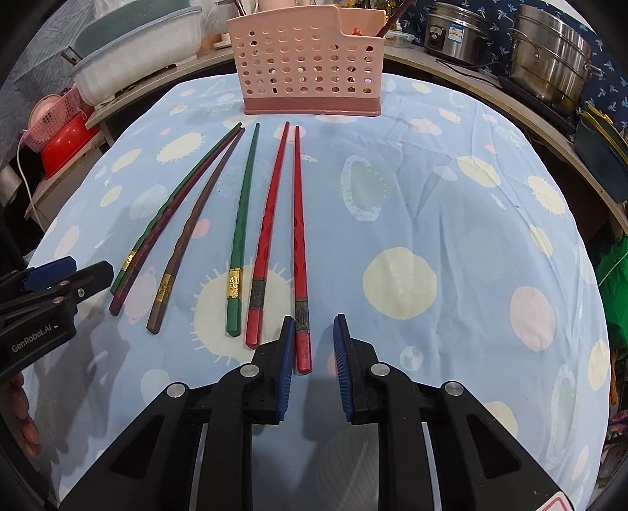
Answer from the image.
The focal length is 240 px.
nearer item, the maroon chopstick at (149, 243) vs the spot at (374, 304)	the spot at (374, 304)
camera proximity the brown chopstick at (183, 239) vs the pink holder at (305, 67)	the brown chopstick
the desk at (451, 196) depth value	0.17 m
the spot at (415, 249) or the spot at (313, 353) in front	the spot at (313, 353)
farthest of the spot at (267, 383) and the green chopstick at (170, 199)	the green chopstick at (170, 199)
